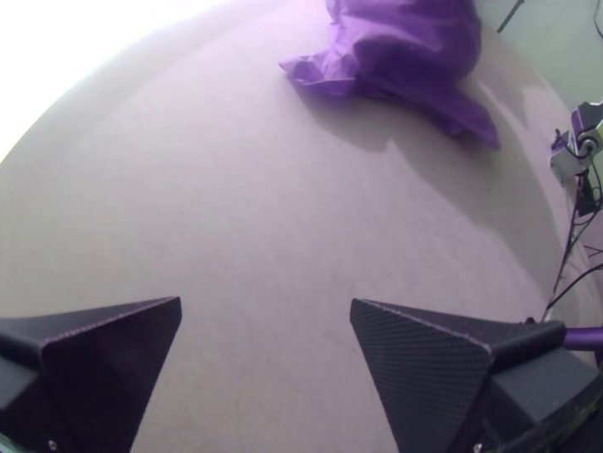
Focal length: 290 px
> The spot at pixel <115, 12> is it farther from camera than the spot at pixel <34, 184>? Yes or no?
Yes
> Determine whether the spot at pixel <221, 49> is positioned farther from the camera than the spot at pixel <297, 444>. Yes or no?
Yes
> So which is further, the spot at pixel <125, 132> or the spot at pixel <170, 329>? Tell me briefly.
The spot at pixel <125, 132>, by depth.
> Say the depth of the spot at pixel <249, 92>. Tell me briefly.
The camera is 328 millimetres from the spot at pixel <249, 92>.
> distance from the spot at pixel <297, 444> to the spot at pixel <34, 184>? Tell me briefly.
They're about 456 millimetres apart.
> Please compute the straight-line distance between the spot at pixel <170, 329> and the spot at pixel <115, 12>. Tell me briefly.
Just about 603 millimetres.
